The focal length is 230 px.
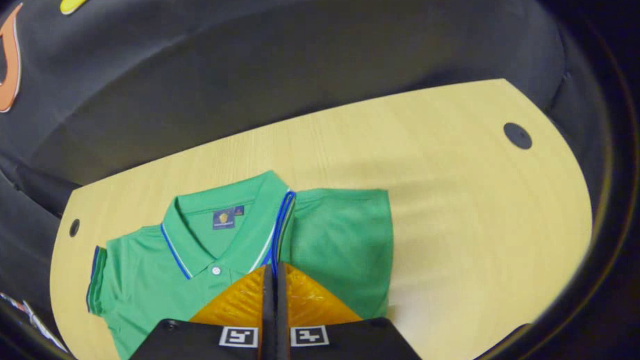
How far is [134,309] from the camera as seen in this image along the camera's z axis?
0.525 feet

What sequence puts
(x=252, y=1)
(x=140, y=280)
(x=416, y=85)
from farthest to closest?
(x=416, y=85)
(x=140, y=280)
(x=252, y=1)

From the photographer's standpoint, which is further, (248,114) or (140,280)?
(248,114)

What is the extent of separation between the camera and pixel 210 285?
0.620 feet

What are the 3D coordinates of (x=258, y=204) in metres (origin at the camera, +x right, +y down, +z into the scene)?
(-0.068, 0.032, 0.241)

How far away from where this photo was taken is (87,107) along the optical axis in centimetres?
18.4

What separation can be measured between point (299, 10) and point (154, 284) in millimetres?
404

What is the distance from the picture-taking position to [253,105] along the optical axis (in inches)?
11.37

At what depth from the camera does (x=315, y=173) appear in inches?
10.40

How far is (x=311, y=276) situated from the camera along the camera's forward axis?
18.9 cm

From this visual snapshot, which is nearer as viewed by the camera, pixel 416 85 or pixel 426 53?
pixel 426 53

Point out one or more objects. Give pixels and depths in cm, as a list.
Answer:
- collar (224, 226): 23.5 cm

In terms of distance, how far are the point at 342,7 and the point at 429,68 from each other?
0.175m

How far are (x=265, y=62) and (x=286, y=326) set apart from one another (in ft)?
0.940

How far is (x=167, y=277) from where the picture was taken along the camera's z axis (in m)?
0.194

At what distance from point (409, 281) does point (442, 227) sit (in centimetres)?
6.9

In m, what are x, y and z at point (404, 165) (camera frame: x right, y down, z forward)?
(0.101, -0.018, 0.250)

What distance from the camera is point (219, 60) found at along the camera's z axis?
0.213m
